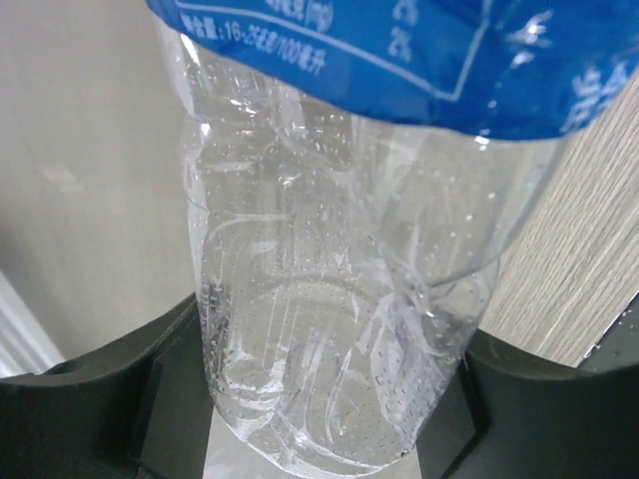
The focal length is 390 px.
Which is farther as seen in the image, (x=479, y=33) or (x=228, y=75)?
(x=228, y=75)

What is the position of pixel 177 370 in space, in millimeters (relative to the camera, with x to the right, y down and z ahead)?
(-34, 31, 93)

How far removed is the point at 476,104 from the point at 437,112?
18 mm

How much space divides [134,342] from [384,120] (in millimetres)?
158

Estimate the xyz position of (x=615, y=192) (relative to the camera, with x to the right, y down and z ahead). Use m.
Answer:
(0.150, -0.025, 0.197)

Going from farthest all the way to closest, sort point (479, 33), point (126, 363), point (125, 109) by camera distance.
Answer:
point (125, 109)
point (479, 33)
point (126, 363)

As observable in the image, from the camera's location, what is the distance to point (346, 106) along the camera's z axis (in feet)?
0.651

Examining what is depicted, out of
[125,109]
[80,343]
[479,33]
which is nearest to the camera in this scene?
[479,33]

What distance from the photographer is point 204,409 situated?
11.7 centimetres

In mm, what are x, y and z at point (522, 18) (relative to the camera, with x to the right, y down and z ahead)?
(89, -98, 170)

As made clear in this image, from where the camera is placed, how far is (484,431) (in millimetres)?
73

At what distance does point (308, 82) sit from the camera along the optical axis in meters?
0.196

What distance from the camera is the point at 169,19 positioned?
192mm

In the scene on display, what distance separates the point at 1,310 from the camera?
0.333 m

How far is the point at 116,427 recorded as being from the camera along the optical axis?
0.068 metres

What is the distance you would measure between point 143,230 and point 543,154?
10.05 inches

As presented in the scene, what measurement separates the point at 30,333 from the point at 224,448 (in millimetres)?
225

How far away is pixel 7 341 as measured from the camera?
0.352 metres

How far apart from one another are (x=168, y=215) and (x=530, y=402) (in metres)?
0.252

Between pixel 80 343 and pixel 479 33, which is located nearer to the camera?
pixel 479 33

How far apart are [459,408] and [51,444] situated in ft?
0.237

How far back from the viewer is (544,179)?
20.1 centimetres

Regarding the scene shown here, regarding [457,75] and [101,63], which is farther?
[101,63]
